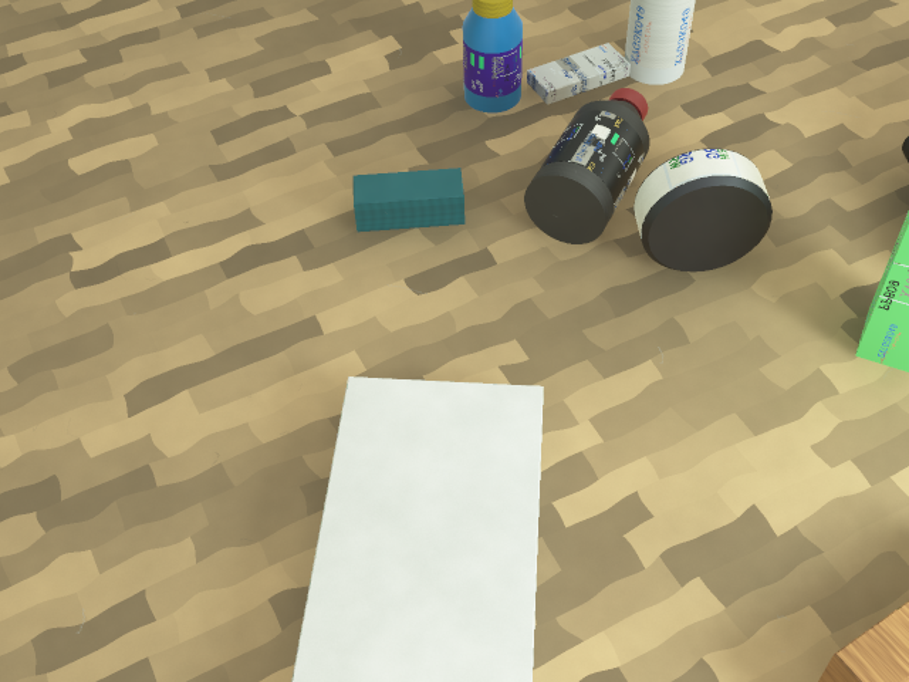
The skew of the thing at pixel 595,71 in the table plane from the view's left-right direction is 27 deg.
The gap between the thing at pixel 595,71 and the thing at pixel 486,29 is 9 millimeters.
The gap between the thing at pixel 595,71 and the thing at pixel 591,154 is 52 millimeters.
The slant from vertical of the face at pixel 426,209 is 0 deg.
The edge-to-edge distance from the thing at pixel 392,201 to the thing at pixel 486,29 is 99 millimeters.
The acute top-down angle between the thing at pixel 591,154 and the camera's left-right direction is 64 deg.
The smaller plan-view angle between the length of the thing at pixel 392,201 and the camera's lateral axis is 4 deg.
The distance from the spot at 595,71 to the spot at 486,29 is 109 millimeters.
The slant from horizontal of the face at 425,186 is 0 deg.
